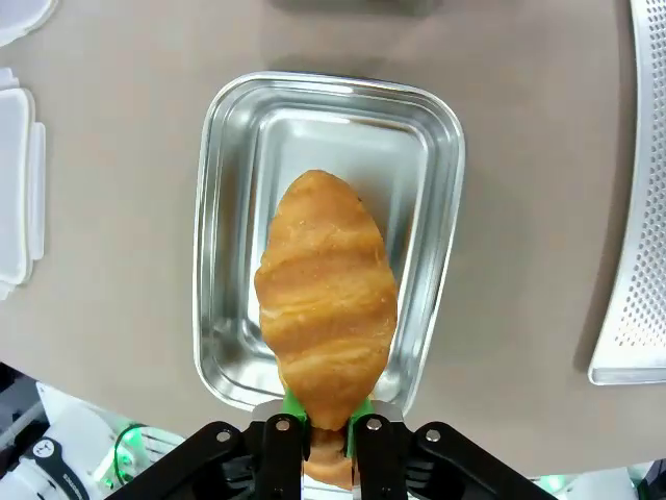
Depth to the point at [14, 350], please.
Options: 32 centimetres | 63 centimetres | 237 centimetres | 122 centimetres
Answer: 32 centimetres
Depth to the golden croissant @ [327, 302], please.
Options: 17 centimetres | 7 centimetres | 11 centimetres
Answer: 11 centimetres
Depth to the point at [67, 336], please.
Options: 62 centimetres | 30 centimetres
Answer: 30 centimetres
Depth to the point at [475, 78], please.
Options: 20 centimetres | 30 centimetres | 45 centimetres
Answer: 20 centimetres
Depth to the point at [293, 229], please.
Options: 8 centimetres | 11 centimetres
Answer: 11 centimetres
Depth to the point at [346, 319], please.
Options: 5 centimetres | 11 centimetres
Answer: 11 centimetres
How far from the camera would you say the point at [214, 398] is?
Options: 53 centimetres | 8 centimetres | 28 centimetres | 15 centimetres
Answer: 28 centimetres
